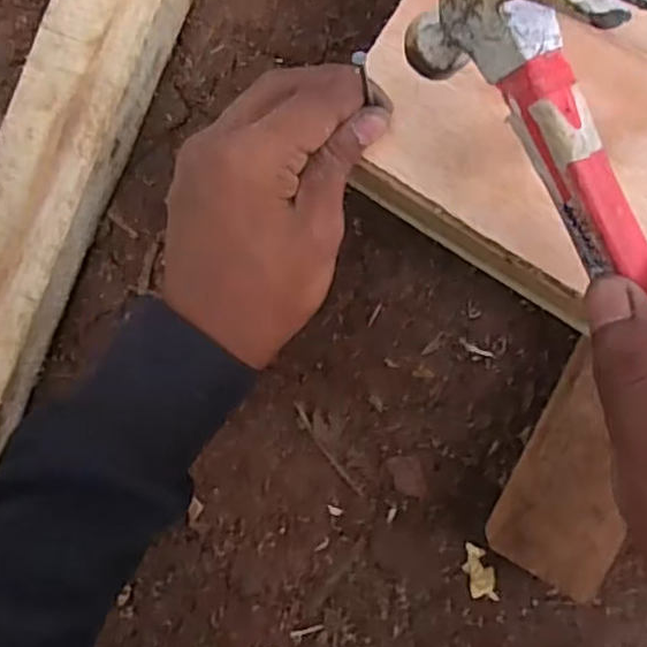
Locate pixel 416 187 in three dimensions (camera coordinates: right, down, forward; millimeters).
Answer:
(41, -61, 318)

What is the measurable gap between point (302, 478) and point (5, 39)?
315 mm

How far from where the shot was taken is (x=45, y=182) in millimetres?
388

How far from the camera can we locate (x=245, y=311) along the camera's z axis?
0.28m

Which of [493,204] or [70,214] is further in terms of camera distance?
[70,214]

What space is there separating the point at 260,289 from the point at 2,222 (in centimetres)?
18.5

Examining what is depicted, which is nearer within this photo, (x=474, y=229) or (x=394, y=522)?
(x=474, y=229)

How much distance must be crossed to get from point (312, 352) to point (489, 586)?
162mm

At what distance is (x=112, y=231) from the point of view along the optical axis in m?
0.43

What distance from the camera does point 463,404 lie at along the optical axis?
418 millimetres

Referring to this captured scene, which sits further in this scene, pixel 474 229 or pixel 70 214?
pixel 70 214

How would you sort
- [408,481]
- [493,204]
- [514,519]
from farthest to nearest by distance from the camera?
[408,481] → [514,519] → [493,204]

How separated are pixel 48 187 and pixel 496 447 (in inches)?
11.16

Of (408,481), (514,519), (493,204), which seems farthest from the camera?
(408,481)

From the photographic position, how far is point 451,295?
41.2 centimetres

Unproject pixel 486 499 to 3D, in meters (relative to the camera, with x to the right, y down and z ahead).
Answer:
(0.092, 0.097, 0.418)

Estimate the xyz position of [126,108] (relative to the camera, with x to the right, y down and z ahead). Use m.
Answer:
(-0.106, -0.116, 0.388)

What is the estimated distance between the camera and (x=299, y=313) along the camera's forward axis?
299 mm

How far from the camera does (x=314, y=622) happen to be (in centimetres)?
43.5

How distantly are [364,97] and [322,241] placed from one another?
2.47 inches

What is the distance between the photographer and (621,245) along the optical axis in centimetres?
21.1

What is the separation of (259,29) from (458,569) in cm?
32.8

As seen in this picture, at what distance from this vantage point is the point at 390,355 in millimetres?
419
